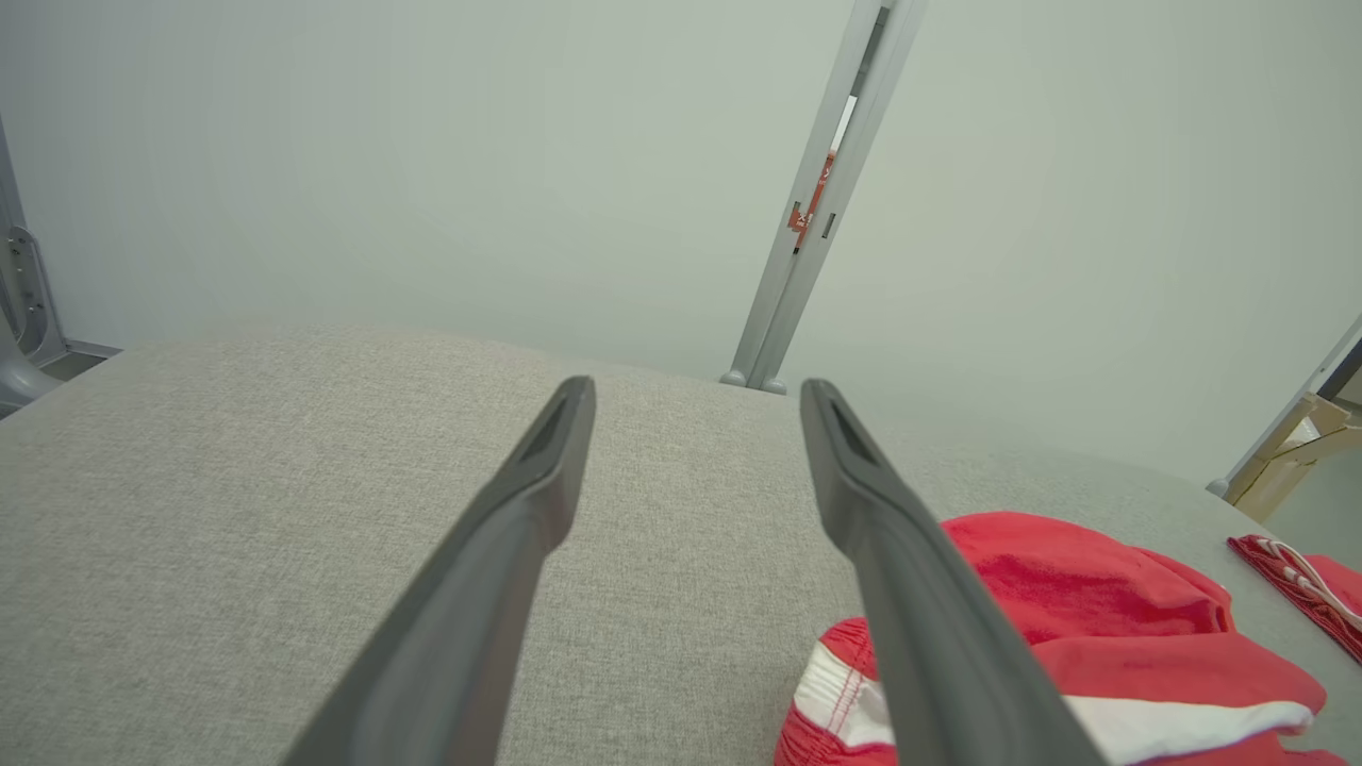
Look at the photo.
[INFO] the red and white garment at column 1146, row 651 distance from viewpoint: 21.9 cm
